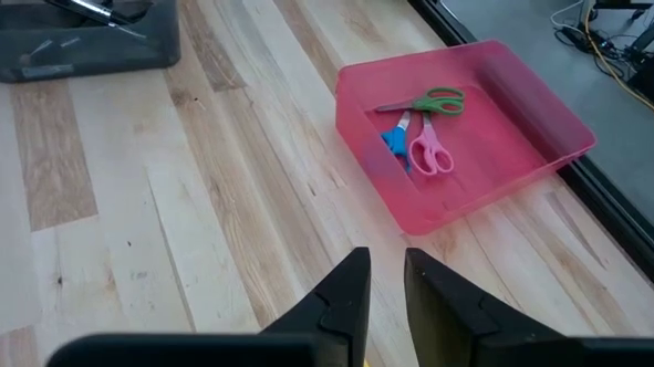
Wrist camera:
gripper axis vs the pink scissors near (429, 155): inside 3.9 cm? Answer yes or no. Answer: No
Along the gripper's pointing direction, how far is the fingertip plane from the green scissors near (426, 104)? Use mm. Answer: Roughly 373 mm
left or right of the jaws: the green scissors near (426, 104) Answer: Right
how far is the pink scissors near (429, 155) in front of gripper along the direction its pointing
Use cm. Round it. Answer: Roughly 31 cm
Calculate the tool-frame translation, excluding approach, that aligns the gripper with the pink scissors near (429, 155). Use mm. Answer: 75 mm to the right; 40 mm down
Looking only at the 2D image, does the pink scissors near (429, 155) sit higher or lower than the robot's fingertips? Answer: Higher
